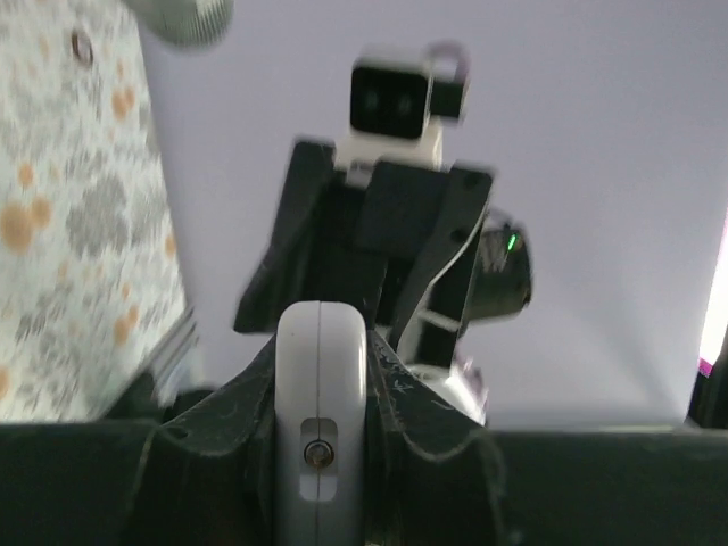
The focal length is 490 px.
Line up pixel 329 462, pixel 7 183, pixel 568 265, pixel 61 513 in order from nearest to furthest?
pixel 61 513 < pixel 329 462 < pixel 7 183 < pixel 568 265

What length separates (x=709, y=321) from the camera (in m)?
0.910

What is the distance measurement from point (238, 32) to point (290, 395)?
0.793 metres

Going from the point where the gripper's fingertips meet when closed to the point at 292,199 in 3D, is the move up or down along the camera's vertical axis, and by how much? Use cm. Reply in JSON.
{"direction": "up", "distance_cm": 5.5}

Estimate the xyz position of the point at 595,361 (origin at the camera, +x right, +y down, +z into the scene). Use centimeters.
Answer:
(43.2, 16.6, 93.4)

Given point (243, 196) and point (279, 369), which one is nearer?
point (279, 369)

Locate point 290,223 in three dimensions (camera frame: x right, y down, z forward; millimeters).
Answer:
(-33, -22, 219)

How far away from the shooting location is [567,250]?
865mm

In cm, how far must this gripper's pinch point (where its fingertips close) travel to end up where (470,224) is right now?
10.4

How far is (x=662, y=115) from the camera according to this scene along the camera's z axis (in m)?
0.793

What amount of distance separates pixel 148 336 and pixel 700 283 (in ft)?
3.053

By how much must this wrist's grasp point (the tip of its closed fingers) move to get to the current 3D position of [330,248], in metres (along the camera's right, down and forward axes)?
(-0.007, -0.033, 0.105)

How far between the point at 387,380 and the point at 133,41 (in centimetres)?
78.2

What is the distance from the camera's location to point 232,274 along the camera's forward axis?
87.5 centimetres

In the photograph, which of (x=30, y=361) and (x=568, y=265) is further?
(x=568, y=265)

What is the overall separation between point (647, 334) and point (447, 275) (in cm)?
84.0

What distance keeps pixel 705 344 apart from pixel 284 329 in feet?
3.481

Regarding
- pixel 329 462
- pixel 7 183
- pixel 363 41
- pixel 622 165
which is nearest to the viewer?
pixel 329 462

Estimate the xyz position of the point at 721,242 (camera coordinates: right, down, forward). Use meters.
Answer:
(0.610, -0.051, 0.862)

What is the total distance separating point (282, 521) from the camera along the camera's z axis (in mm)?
83

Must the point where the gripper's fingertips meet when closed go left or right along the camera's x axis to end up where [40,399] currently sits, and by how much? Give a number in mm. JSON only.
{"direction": "left", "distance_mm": 306}

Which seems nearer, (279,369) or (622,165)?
(279,369)

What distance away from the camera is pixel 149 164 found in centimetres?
73.3

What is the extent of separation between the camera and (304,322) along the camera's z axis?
0.091m

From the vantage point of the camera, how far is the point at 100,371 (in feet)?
1.858

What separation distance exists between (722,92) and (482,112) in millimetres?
367

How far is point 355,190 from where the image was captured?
0.864 ft
